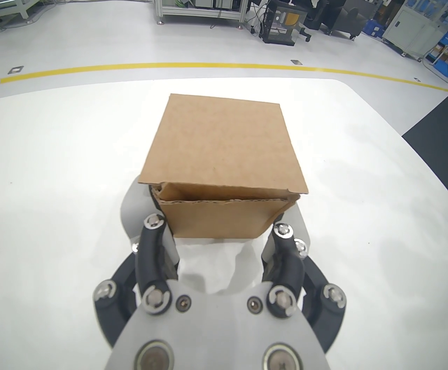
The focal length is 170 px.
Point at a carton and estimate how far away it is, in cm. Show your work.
Position in the image: (224, 150)
Edge pixels: (144, 163), (303, 175)
Size in the image = √((303 - 144)² + (175 - 163)²) = 159 px
True size ≈ 8.3 cm
Depth = focal length × true size / size in the image = 170 × 8.3 / 159 = 8.9 cm
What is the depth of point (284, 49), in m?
2.203
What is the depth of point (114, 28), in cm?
186.4
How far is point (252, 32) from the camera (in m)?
2.341
